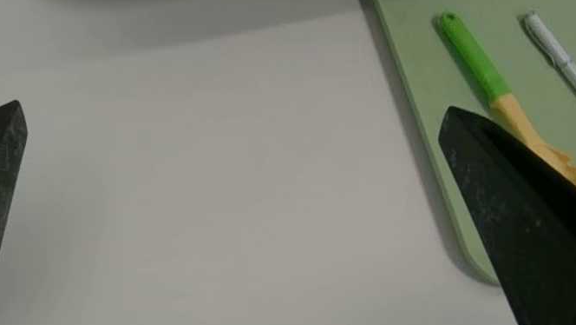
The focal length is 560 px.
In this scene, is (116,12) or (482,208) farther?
(116,12)

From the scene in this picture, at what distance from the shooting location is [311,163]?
39.8 centimetres

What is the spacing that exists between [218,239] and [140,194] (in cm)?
6.2

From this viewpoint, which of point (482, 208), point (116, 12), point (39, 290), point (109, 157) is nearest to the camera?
point (482, 208)

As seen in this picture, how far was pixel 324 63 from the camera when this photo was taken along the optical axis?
42.5cm

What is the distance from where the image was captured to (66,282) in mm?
351

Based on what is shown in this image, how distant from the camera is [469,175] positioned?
0.122 metres

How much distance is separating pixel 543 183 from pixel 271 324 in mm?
278

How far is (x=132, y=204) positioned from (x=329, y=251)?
0.443ft

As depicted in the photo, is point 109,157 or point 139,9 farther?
point 139,9

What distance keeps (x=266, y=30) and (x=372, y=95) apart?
9.3 centimetres

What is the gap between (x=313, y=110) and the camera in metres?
0.411

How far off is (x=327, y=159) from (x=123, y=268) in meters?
0.158

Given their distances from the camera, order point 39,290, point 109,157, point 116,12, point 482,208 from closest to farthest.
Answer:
1. point 482,208
2. point 39,290
3. point 109,157
4. point 116,12

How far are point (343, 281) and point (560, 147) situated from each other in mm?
180

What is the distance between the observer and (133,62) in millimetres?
408

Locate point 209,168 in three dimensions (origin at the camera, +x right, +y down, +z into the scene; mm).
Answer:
(-56, 4, 388)

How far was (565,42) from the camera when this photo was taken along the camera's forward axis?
451 millimetres

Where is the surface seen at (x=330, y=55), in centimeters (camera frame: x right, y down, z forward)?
(3.0, -8.0, 42.8)

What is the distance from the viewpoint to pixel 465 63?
1.427ft

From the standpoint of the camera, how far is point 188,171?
1.265ft

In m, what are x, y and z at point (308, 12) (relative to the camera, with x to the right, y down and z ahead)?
(0.014, -0.116, 0.438)

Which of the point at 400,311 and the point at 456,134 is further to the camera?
the point at 400,311
